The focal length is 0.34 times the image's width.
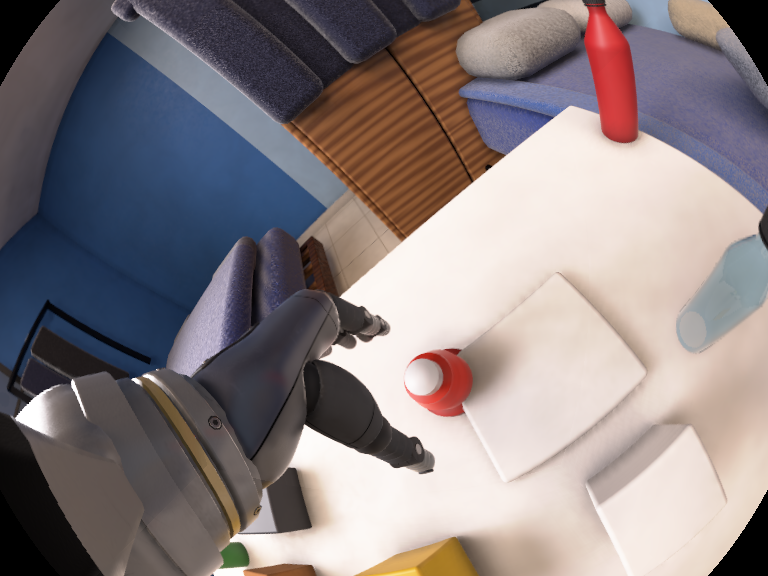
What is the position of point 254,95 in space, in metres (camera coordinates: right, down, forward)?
(-0.346, -0.514, 0.505)

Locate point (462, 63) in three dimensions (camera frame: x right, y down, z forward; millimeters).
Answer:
(274, -783, 645)

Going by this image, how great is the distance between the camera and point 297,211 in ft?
6.780

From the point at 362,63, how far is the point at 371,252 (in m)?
1.139

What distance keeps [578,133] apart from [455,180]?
74.5cm

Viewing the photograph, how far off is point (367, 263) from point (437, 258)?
1279 mm

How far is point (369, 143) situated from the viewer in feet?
2.588

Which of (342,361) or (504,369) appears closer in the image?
(504,369)

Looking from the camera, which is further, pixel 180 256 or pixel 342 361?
pixel 180 256

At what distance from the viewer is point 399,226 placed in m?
1.059

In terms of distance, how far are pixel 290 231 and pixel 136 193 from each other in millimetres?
1468

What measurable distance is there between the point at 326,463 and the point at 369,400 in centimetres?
27.5

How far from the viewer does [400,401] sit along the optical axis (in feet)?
0.914

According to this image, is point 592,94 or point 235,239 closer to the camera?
point 592,94

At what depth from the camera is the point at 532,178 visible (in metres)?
0.302

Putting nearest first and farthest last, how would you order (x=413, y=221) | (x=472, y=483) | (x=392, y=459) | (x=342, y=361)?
1. (x=392, y=459)
2. (x=472, y=483)
3. (x=342, y=361)
4. (x=413, y=221)

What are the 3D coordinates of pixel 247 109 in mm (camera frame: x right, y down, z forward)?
(-970, -1269, 1376)

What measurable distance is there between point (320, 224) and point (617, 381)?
89.89 inches

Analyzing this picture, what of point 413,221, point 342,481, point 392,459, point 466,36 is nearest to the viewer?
point 392,459

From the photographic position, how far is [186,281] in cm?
203.3

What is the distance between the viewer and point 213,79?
1.116 metres

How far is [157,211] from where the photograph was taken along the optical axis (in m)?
1.525

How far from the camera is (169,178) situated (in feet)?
4.668
